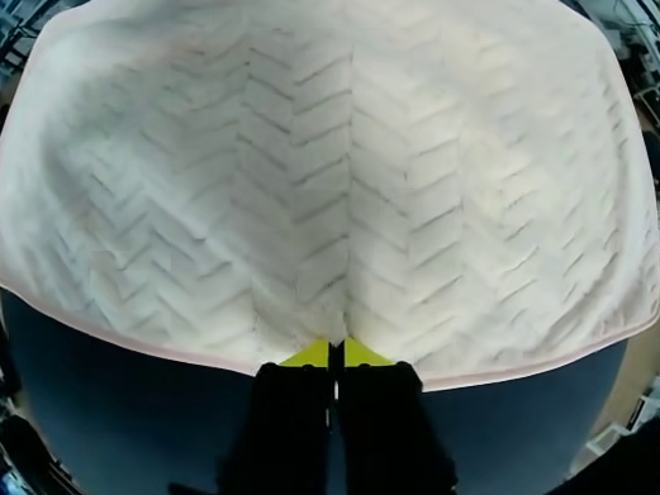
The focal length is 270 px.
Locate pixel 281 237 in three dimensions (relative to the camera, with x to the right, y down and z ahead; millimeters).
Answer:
(-20, -4, 110)

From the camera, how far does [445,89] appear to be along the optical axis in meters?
0.108

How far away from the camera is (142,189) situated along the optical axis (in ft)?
0.364

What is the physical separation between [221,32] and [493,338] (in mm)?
224

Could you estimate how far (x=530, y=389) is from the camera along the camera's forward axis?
0.117 metres

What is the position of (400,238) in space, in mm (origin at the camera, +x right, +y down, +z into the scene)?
(30, -4, 110)

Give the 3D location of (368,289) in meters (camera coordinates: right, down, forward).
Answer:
(0.016, 0.018, 0.111)

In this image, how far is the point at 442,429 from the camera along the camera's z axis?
0.116m

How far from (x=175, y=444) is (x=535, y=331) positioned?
0.229 m

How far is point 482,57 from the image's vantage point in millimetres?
107

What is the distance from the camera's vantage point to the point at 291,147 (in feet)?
0.359

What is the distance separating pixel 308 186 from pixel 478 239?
8.1 centimetres

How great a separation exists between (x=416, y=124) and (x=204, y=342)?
5.56 inches

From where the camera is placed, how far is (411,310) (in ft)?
0.363

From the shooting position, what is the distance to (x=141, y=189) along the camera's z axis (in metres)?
0.111

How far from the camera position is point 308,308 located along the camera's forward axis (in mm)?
110

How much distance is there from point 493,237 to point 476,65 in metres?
0.099

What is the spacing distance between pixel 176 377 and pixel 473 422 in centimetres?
17.0
